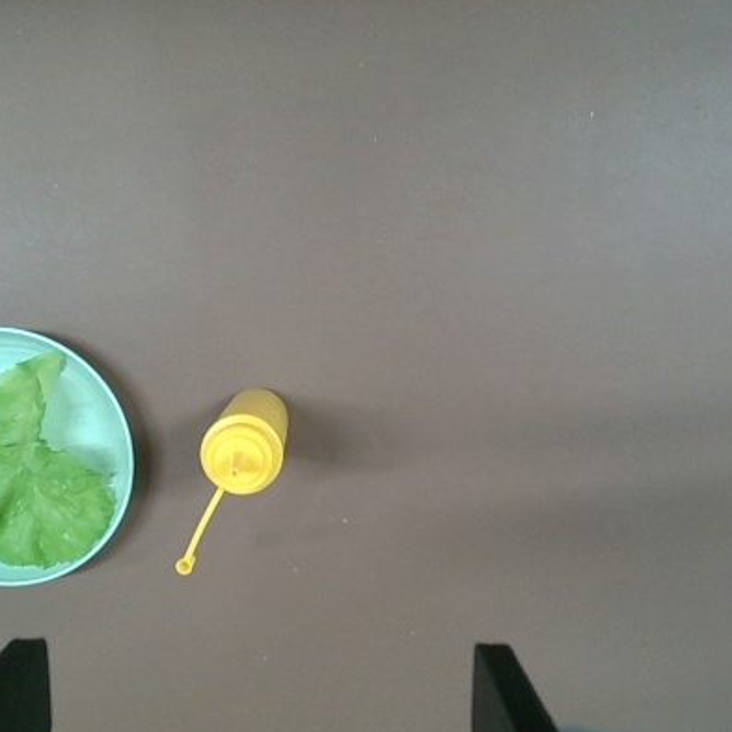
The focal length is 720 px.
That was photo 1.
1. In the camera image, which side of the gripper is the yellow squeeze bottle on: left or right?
left
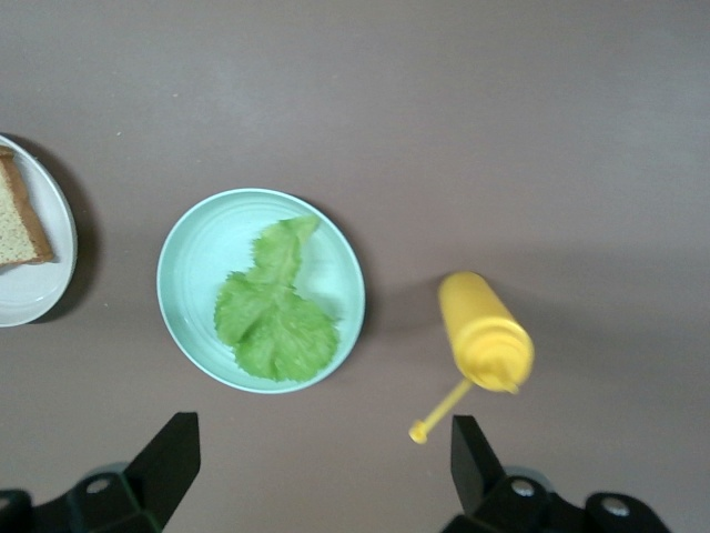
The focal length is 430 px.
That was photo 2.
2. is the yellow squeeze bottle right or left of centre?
right
